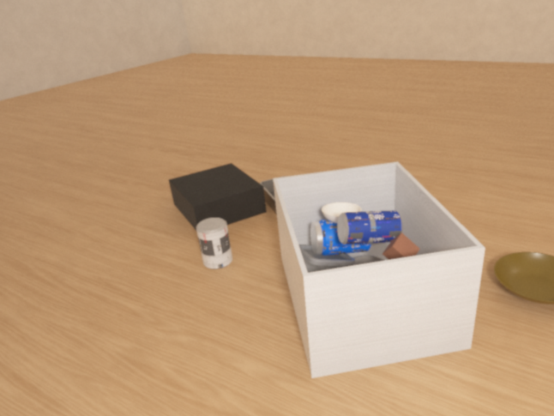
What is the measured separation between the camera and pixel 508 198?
1.33 meters

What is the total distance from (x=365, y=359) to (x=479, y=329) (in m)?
0.25

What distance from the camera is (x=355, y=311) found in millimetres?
751

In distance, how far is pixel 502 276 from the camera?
0.98 m

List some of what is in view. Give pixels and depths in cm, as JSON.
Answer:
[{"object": "bowl", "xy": [541, 278], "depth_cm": 97.9}, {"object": "tray", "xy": [325, 259], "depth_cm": 99.9}, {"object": "block", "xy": [400, 248], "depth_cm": 87.6}]

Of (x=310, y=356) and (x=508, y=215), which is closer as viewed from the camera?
(x=310, y=356)

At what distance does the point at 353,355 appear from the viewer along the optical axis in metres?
0.79

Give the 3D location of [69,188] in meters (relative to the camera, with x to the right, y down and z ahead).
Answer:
(-0.752, -0.071, 1.720)

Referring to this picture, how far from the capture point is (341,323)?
0.76 m

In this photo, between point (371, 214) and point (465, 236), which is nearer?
point (465, 236)

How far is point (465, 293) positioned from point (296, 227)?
1.501 ft

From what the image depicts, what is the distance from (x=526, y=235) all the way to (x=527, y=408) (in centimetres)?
56.1

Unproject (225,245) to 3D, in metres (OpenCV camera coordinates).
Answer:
(-0.124, 0.093, 1.131)

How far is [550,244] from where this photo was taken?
3.605 feet

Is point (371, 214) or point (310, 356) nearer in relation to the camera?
point (310, 356)

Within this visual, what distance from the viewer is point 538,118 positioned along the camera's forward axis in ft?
6.38

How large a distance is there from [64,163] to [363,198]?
1.40 m

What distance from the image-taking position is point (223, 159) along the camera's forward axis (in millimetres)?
1849
